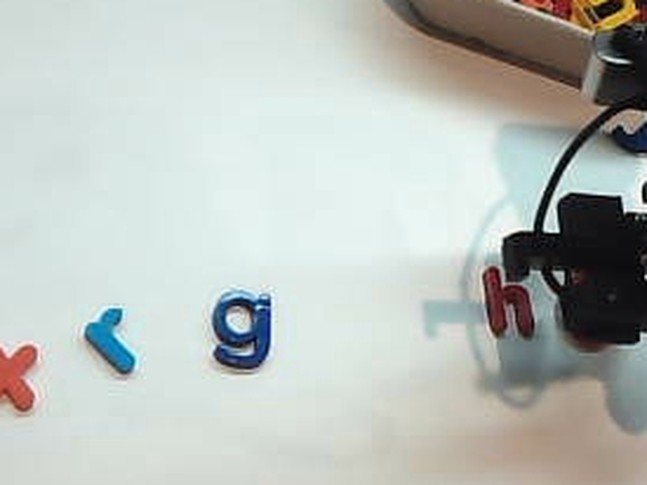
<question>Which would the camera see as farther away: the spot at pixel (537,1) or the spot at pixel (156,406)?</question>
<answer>Farther: the spot at pixel (537,1)</answer>
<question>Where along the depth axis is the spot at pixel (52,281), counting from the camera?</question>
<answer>Its depth is about 43.7 cm.</answer>
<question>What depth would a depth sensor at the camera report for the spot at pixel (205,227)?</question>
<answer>About 46.4 cm.</answer>
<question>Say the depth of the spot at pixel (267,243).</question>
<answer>Maybe 46.8 cm.</answer>
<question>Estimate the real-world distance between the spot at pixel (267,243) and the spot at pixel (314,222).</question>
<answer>roughly 2.4 cm</answer>
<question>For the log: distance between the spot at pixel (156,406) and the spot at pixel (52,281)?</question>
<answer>About 6.3 cm.</answer>
